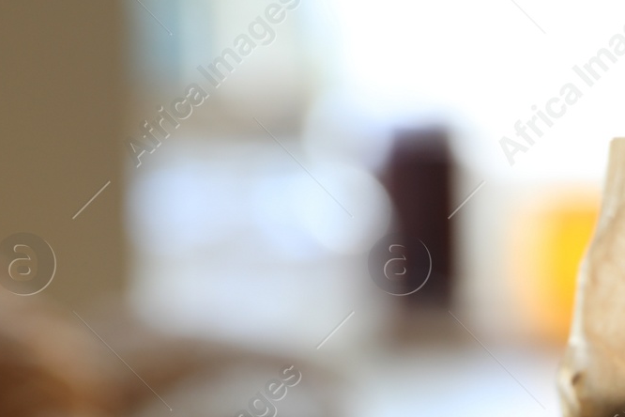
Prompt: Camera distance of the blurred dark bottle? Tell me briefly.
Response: 112.1cm.

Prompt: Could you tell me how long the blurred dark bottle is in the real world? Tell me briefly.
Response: Looks like 10.0cm.

